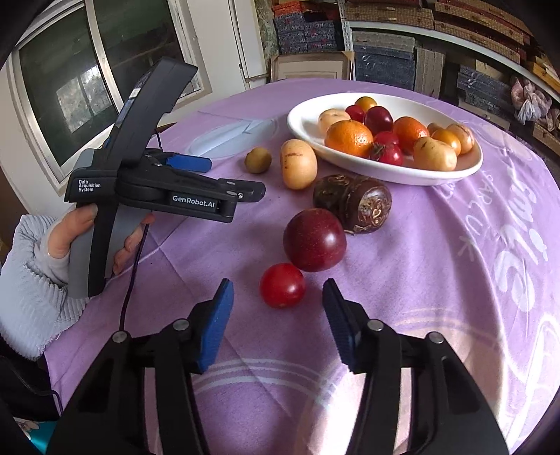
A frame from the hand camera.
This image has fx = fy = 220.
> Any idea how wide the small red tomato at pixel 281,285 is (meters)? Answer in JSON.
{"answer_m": 0.028}
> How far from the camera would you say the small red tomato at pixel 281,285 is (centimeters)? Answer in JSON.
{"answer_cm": 12.0}
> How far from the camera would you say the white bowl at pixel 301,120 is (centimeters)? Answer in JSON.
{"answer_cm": 26.6}
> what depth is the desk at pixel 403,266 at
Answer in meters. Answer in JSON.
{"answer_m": 0.132}
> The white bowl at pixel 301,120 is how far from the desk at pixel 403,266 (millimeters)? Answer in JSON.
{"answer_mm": 228}
